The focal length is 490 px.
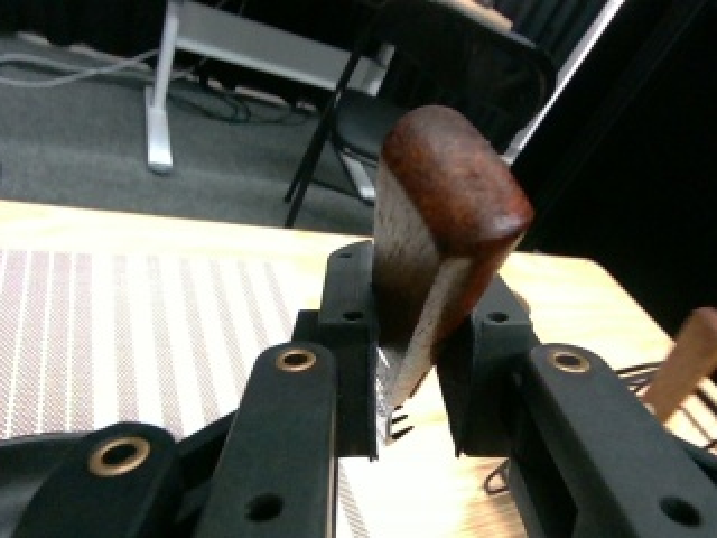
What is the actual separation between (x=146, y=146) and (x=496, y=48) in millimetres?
1104

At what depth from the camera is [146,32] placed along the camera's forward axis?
1784 millimetres

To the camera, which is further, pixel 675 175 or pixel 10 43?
pixel 10 43

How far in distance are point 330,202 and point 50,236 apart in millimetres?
1350

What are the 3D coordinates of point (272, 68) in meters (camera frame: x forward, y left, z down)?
(1.777, 0.316, -0.734)

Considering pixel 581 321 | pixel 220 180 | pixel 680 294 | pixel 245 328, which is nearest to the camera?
pixel 245 328

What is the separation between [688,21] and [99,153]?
1630mm

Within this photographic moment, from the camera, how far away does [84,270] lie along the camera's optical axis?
1.092 feet

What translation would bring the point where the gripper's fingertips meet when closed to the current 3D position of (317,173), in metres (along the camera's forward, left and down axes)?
(1.677, 0.163, -0.358)

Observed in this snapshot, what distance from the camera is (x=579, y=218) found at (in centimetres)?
151.6

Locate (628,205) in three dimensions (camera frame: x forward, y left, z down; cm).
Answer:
(136.7, -76.2, -18.0)

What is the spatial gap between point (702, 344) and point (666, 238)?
127.0 centimetres

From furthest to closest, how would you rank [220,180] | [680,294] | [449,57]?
[220,180] > [680,294] > [449,57]

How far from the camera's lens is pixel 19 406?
0.252m

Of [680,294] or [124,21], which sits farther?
[124,21]

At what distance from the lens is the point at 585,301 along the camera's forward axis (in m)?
0.598

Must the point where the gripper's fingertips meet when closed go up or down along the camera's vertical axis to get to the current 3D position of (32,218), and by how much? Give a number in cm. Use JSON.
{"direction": "up", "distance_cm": 4.4}

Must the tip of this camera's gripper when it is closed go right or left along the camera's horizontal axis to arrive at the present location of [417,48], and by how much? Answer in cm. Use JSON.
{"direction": "right", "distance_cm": 10.9}

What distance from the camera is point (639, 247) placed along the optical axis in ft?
4.369

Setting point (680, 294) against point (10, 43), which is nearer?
point (680, 294)

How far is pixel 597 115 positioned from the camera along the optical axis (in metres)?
1.424

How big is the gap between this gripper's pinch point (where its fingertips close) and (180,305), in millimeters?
267

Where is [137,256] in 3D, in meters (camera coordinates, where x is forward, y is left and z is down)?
(0.362, 0.165, -0.009)

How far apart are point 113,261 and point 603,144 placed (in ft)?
4.820

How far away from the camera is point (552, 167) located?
5.084ft

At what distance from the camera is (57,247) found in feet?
1.107

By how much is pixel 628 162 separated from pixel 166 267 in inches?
54.81
